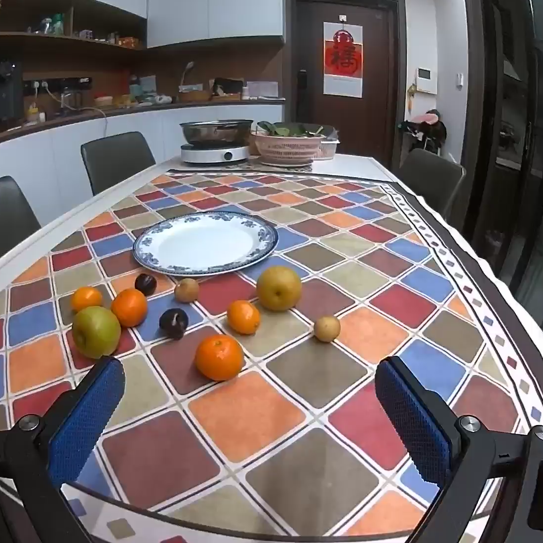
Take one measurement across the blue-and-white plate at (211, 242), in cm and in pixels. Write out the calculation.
Actual size ~ 21.3 cm
Edge pixels: (133, 253), (277, 233)
Size in the image = sqrt((277 - 133)**2 + (253 - 233)**2) = 145 px
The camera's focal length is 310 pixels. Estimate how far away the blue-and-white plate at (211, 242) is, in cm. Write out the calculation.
Distance from the camera = focal length * actual size / size in the image = 310 * 21.3 / 145 = 45.5 cm
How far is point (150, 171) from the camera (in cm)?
95.9
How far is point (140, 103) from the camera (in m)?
1.992
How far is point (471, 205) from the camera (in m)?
1.635
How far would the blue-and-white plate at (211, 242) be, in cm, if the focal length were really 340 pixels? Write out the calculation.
Distance from the camera = focal length * actual size / size in the image = 340 * 21.3 / 145 = 49.9 cm
